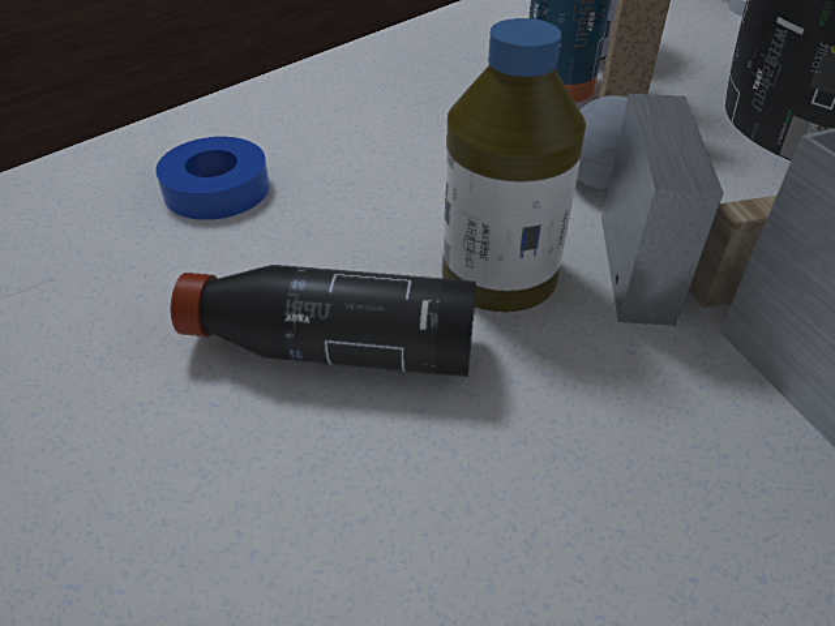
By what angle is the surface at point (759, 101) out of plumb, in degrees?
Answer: 6°
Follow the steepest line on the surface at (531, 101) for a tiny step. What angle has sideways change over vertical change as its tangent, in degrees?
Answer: 36°
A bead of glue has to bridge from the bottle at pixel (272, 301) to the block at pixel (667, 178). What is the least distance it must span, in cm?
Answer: 7.5 cm
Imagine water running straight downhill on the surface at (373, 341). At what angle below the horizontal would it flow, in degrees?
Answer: 70°
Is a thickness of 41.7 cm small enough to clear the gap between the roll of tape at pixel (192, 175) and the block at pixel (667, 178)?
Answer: no
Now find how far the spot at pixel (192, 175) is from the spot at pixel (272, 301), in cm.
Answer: 15.6 cm
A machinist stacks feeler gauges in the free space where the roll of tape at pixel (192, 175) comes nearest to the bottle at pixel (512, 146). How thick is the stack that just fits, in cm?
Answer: 12.6 cm
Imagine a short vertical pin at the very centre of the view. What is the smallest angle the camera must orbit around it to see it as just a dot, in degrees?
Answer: 47°
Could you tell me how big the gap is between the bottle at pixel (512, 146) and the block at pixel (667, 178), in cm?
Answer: 2.9 cm
